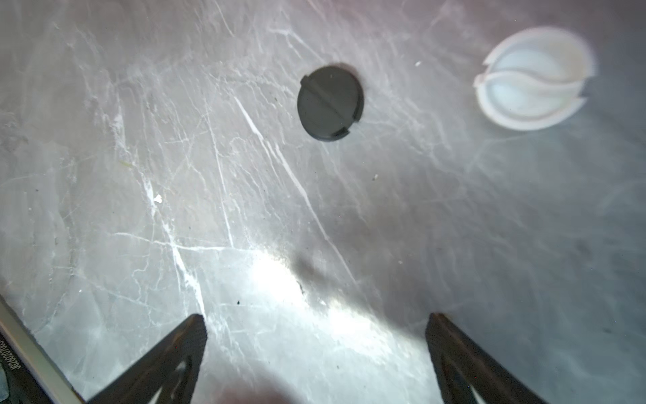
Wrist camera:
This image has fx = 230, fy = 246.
So how far away from us is the surface at (214, 58) in this picture, in cm? 14.5cm.
Of the two, the surface at (222, 342) and the surface at (90, 78), which one is farther back? The surface at (90, 78).
Identify whichever of the surface at (84, 26) and the surface at (483, 76) lies farther from the camera. The surface at (84, 26).
I'd like the distance from the camera to the surface at (395, 105). Give it in cm. 11.0cm.
